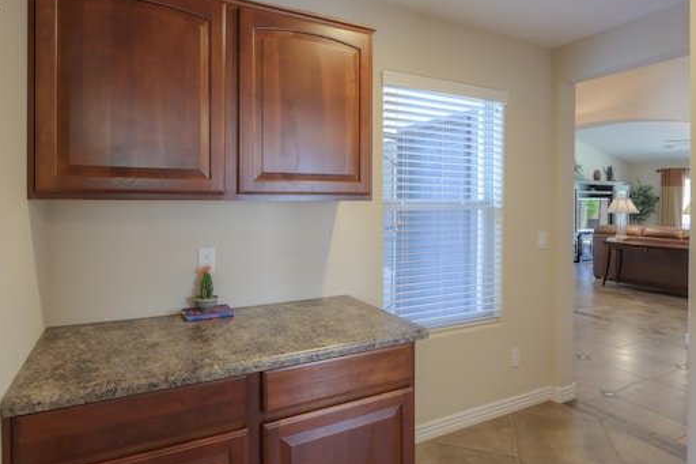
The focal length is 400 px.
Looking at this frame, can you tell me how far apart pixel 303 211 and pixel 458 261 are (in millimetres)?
1151

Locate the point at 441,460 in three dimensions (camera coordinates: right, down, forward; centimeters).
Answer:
(51, 126, 227)

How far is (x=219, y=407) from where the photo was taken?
47.4 inches

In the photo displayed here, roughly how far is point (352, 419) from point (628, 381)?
3032 millimetres

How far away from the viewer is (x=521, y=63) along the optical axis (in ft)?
9.04

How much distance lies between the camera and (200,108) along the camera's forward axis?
140cm

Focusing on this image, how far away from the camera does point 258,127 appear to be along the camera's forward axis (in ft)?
4.93

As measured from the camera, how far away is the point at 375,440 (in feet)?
4.86

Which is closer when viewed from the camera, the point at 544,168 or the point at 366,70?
the point at 366,70

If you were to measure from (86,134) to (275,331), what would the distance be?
93 cm

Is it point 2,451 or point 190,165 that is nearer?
point 2,451

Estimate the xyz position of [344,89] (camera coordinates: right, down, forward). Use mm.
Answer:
(-18, -599, 1679)

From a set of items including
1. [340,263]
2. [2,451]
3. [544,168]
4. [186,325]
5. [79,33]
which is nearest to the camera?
[2,451]

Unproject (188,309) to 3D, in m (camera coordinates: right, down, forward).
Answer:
(-0.69, 0.33, 1.70)

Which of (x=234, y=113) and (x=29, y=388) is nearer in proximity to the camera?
(x=29, y=388)

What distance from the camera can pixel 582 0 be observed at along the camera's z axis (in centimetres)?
222

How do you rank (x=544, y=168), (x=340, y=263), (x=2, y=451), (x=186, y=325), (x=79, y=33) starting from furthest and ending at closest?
(x=544, y=168)
(x=340, y=263)
(x=186, y=325)
(x=79, y=33)
(x=2, y=451)

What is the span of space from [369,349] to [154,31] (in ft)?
4.36

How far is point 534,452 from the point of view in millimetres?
2366

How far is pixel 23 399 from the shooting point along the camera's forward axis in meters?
0.95

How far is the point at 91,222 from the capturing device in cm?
152

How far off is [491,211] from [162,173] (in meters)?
2.07

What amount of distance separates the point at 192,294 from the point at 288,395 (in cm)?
69
